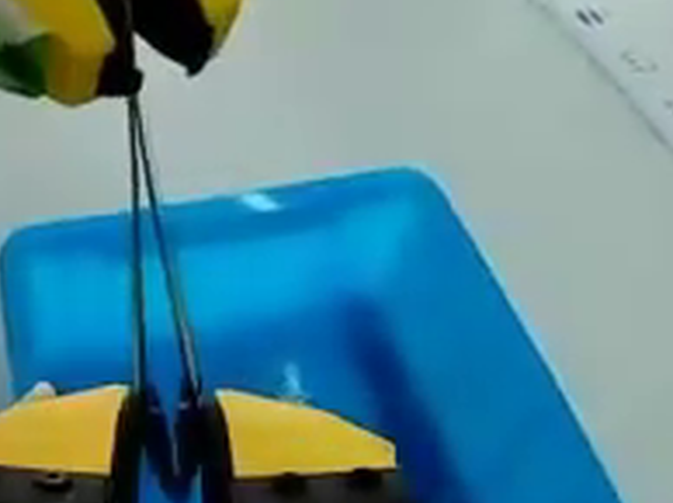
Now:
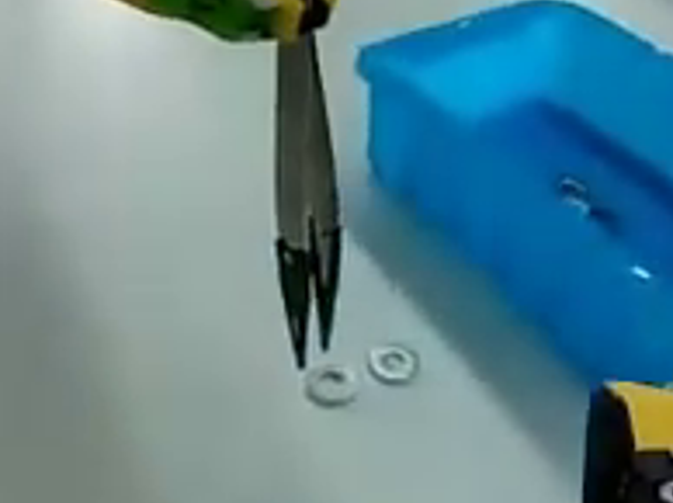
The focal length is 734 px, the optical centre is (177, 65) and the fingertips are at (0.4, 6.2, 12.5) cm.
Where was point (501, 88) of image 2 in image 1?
[303, 281]
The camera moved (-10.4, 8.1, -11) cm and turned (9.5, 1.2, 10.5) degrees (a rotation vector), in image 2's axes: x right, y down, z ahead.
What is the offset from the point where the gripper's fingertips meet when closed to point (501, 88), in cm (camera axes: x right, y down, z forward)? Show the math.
Match in image 1: (303, 281)
Lens distortion: large, but it mostly cancels out here
Corrected for the turn = (303, 281) rotated by (-9.5, -1.2, -10.5) degrees = (346, 392)
Disparity in y = 392 - 88 = 304 px
Pixels from centre = 392 - 65 = 327 px
Depth = (focal length * move down - pixels from centre * move ahead) / disparity = (734 * 8.1 - 327 * (-11)) / 304 = (5945.4 - (-3597)) / 304 = 9542.4 / 304 = 31.4 cm
Right of the camera ≈ 14.9 cm
Down from the camera ≈ 1.1 cm
From the fingertips = (right, down, depth) - fingertips = (14.9, 1.1, 31.4) - (0.4, 6.2, 12.5) = (14.5, -5.1, 18.9) cm
Would closing now pinch that exact spot? no
